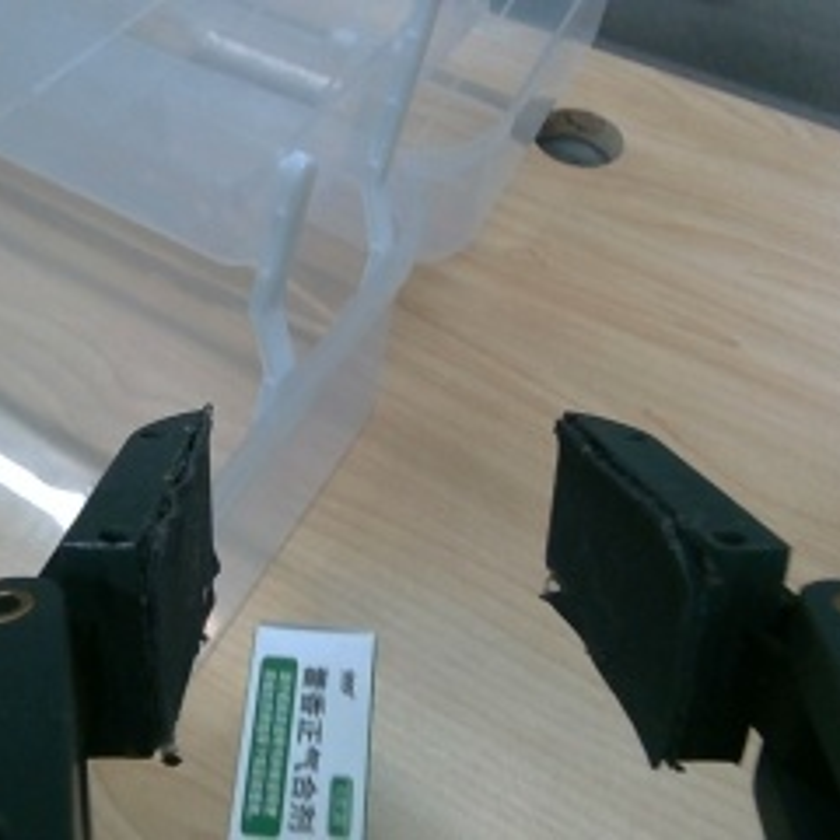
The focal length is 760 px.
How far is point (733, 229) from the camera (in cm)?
37.9
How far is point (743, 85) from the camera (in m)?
1.437
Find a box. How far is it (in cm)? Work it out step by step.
Pixel: (299, 796)
Edge pixels: (244, 731), (369, 738)
Span in the image = sqrt((369 - 244)^2 + (738 - 731)^2) = 125 px
Real span: about 2.7 cm
Depth = focal length * real span / span in the image = 760 * 2.7 / 125 = 16.4 cm
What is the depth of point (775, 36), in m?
1.520
